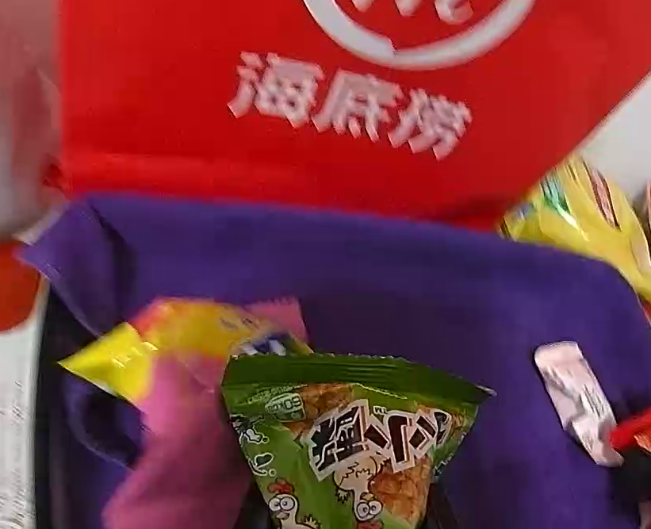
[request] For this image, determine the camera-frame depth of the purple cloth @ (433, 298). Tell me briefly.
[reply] About 24.9 centimeters.
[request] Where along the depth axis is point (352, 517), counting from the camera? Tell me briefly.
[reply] It's about 8.5 centimeters away.
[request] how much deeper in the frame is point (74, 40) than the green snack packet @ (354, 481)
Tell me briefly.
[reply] Roughly 5.0 centimeters farther from the camera.
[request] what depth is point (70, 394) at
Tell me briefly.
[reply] Maybe 13.9 centimeters.
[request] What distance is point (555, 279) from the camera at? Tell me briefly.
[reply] Maybe 27.4 centimeters.
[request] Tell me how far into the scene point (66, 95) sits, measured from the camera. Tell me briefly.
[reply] About 15.5 centimeters.
